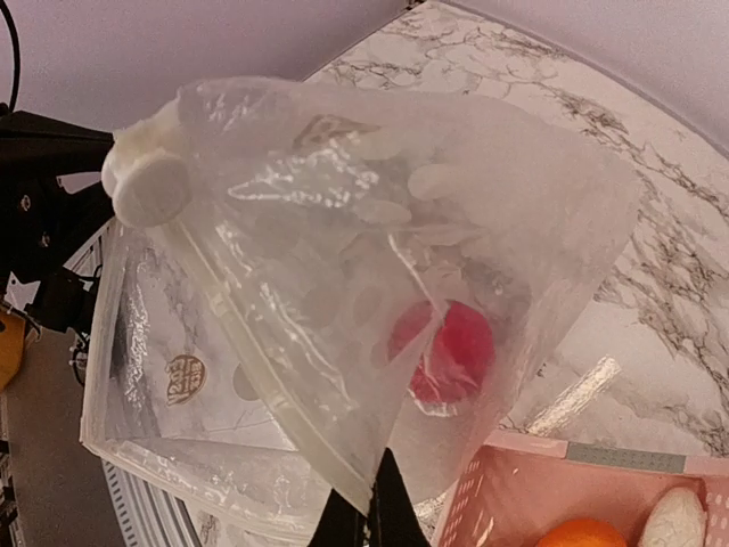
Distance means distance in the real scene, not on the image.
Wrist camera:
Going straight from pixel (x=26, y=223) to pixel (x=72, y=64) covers 52.5 cm.
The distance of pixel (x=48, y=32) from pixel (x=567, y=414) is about 78.8 cm.
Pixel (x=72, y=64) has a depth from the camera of 43.7 cm.
